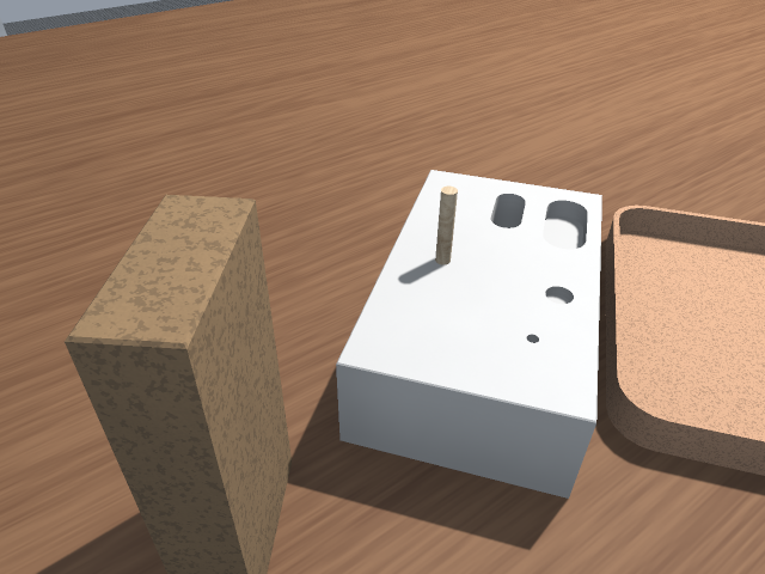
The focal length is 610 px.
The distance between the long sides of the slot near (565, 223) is 0.8 inches.
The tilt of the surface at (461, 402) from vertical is 0°.
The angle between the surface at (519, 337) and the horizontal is 0°.
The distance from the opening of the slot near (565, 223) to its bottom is 0.4 inches.
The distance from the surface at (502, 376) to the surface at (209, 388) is 4.4 inches.
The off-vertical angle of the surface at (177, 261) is 90°.
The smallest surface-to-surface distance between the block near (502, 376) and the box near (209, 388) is 0.8 inches.
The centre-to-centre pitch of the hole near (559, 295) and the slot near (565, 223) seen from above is 2.2 inches.
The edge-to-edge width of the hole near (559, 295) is 0.4 inches.
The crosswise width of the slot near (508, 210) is 0.6 inches.
